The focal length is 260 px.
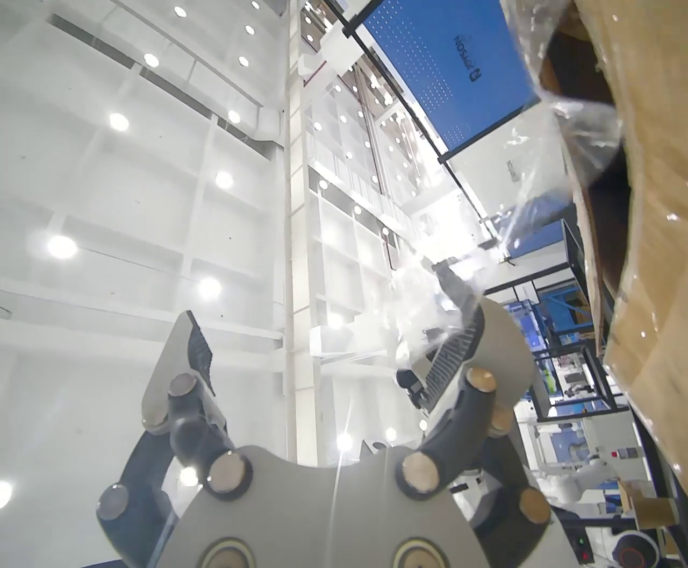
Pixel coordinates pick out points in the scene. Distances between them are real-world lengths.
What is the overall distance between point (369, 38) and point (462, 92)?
83.3cm

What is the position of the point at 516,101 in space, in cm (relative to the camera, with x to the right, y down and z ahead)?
(153.6, -155.6, 195.9)

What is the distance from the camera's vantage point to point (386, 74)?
1.823 m

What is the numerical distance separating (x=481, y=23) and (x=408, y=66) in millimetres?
526

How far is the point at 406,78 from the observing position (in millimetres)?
1830

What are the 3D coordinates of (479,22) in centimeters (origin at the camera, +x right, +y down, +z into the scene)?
(99.1, -177.8, 152.0)

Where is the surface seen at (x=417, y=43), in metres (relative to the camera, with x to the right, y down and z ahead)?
(0.601, -1.696, 1.637)

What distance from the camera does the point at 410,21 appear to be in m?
1.530

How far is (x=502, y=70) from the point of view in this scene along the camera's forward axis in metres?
1.761

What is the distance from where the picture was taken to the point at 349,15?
1.521 meters

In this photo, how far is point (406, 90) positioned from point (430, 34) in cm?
37.5

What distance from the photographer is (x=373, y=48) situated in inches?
65.70

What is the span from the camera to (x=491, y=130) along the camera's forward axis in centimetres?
215.5

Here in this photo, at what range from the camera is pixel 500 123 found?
2107 millimetres

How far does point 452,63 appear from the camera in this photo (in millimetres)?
1740
